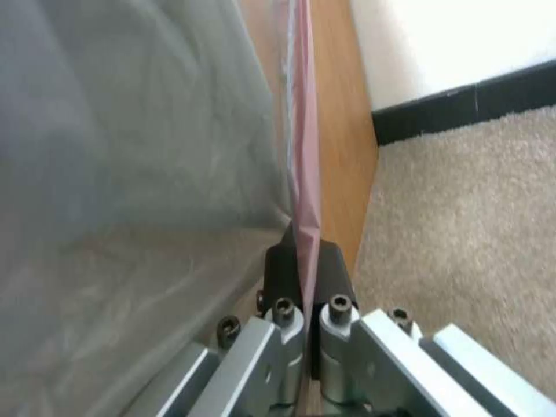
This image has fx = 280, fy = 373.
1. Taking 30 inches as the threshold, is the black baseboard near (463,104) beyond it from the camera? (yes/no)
No.
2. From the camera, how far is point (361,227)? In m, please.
About 0.409 metres.
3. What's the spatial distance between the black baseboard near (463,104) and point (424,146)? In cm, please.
About 7.3 centimetres.
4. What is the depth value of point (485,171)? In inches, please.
About 14.9 inches.
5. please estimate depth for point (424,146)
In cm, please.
About 46.4 centimetres.
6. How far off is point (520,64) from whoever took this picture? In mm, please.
About 403 millimetres.
